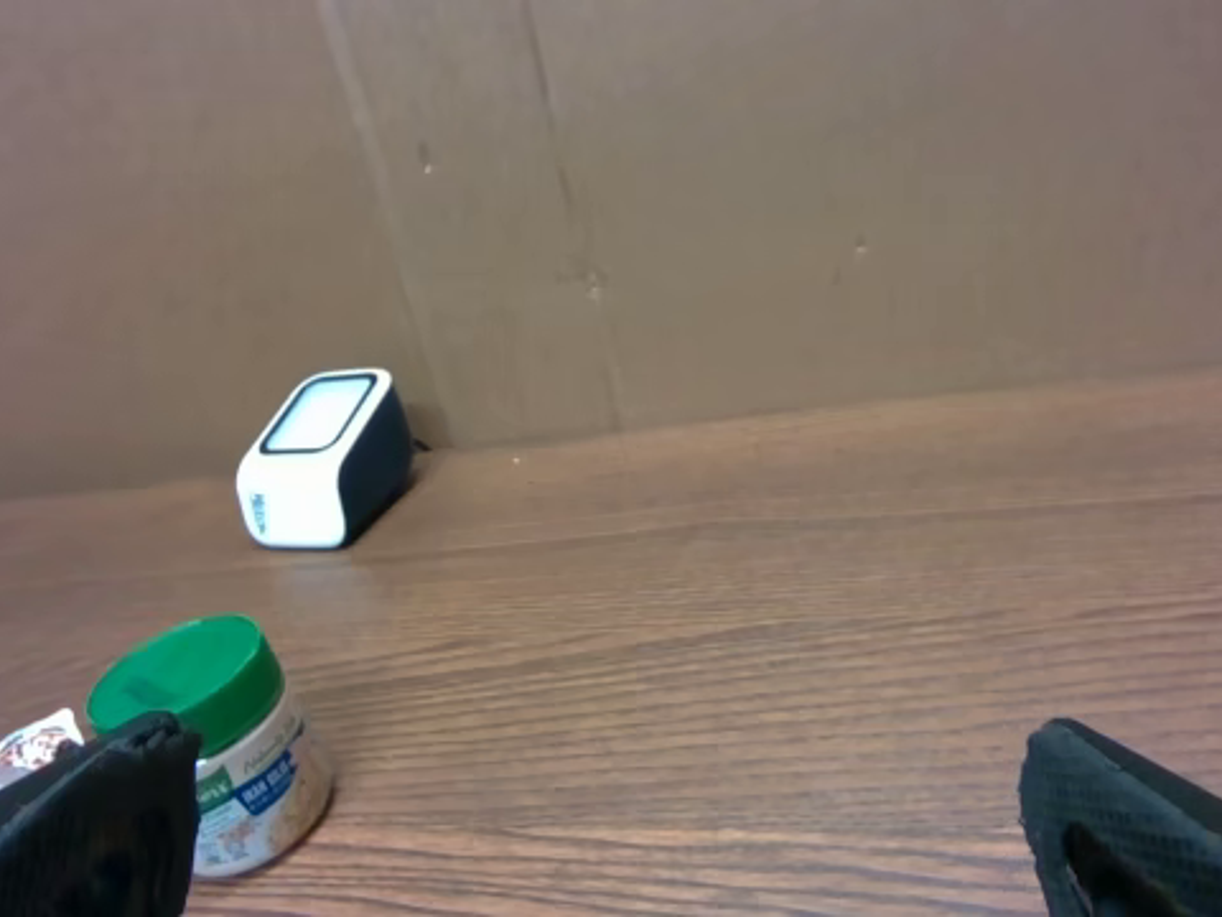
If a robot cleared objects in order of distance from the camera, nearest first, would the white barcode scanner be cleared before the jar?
no
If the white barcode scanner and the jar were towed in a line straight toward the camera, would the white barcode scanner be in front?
no
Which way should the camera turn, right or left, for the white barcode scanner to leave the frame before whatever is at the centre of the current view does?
right
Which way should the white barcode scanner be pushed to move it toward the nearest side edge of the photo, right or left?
left
